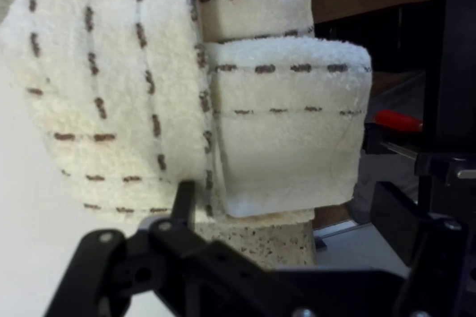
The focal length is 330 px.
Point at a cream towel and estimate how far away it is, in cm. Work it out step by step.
Pixel: (292, 82)
Endpoints: (287, 37), (303, 208)
Span in the image = √((303 − 287)² + (208 − 37)²) = 172 px
Actual span ≈ 8.9 cm
Depth = focal length × actual span / span in the image = 330 × 8.9 / 172 = 17.1 cm
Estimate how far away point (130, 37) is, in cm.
13.1
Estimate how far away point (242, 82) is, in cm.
15.6
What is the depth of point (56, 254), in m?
0.26
